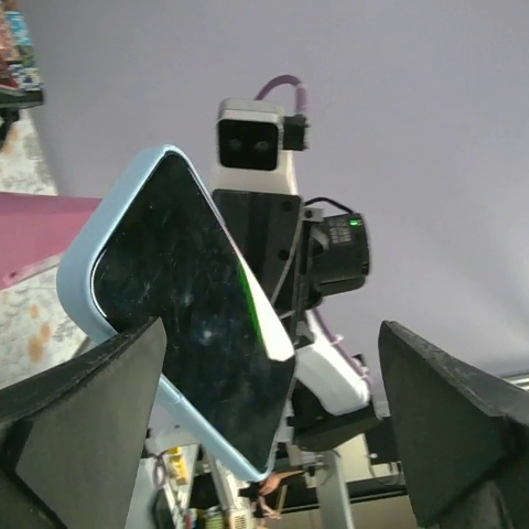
**Question:** Suppose the arm on whichever side of the frame is closer handles the phone. Is that the right-side arm?
**Answer:** no

**Question:** Is a rightward sweep from the image centre the one that risks meeting the phone?
**Answer:** no

